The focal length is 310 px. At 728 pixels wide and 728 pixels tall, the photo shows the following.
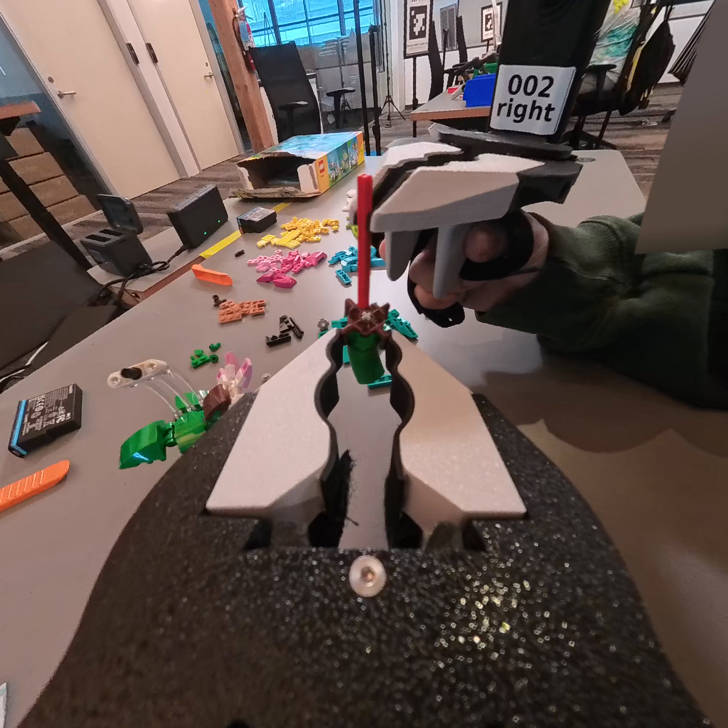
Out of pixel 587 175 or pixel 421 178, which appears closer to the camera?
pixel 421 178

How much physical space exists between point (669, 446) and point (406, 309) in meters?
0.221

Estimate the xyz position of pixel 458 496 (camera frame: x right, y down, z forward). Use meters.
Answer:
(0.020, 0.029, 0.066)

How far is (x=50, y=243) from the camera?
15.54 inches

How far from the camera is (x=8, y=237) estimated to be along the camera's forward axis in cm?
267.8

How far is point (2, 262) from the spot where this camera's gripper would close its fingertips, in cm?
48.7

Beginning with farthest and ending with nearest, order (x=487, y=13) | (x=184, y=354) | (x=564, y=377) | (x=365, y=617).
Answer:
(x=487, y=13), (x=184, y=354), (x=564, y=377), (x=365, y=617)

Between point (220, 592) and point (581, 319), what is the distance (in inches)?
9.82

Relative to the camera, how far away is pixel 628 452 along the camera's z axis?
0.189 m

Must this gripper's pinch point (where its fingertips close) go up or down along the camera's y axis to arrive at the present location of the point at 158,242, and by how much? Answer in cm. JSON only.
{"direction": "up", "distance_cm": 19.5}

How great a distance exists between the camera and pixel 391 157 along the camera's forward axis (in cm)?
11.9

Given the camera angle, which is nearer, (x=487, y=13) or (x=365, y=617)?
(x=365, y=617)

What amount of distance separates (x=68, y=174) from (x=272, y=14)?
4.036m

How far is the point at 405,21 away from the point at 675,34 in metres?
3.711

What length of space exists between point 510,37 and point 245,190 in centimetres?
56.5

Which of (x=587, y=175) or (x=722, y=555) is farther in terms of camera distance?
(x=587, y=175)

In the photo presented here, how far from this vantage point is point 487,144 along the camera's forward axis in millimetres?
158

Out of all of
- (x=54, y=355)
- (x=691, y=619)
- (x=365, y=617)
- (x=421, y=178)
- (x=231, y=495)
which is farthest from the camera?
(x=54, y=355)

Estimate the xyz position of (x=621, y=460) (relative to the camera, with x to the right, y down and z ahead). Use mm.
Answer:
(157, 59, 187)

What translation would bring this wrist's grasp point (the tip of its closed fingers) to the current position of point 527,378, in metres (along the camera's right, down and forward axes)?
(0.128, 0.026, 0.087)

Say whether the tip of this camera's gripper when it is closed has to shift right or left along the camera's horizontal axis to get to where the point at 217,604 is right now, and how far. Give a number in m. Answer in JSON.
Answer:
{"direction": "left", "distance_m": 0.022}

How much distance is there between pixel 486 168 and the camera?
4.54 inches

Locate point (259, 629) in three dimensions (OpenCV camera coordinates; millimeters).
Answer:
(-15, 38, 44)

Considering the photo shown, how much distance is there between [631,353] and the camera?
0.222 m

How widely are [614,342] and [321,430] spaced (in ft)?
0.799

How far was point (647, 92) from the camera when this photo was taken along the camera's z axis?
235.5 centimetres

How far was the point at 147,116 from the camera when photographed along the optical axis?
11.186 ft
